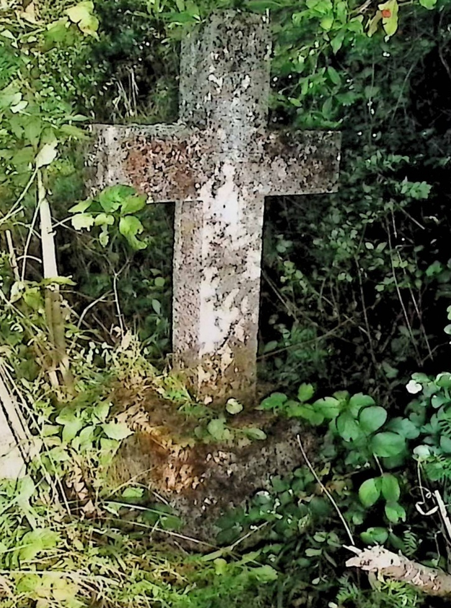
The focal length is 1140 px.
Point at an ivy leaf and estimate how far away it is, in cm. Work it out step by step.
Pixel: (387, 444)
Edges: (371, 445), (405, 443)
Size in pixels = √((405 - 371)² + (445 - 443)²) = 34 px
Physical size ≈ 6.3 cm
Distance from the camera = focal length × physical size / size in pixels = 1140 × 6.3 / 34 = 211.2 cm
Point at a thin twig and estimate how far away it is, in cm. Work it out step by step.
Pixel: (326, 491)
Edges: (296, 436), (354, 546)
Size in pixels = √((354 - 296)² + (546 - 436)²) = 124 px
Physical size ≈ 24.5 cm
Distance from the camera = focal length × physical size / size in pixels = 1140 × 24.5 / 124 = 225.2 cm
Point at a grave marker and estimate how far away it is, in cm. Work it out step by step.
Pixel: (219, 191)
Edges: (209, 400), (228, 11)
Size in pixels = √((228 - 209)² + (400 - 11)²) = 389 px
Physical size ≈ 77.8 cm
Distance from the camera = focal length × physical size / size in pixels = 1140 × 77.8 / 389 = 228.0 cm
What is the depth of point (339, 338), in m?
2.781
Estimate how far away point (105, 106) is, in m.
2.771
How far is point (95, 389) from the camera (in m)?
2.443
